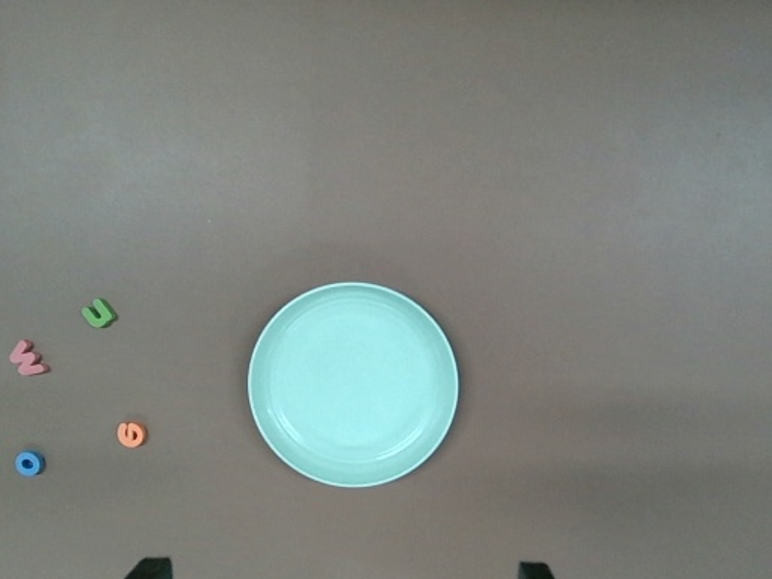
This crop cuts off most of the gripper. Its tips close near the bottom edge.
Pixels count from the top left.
The blue plate at pixel (x=352, y=378) within 20 in of the fingers' ends?
Yes
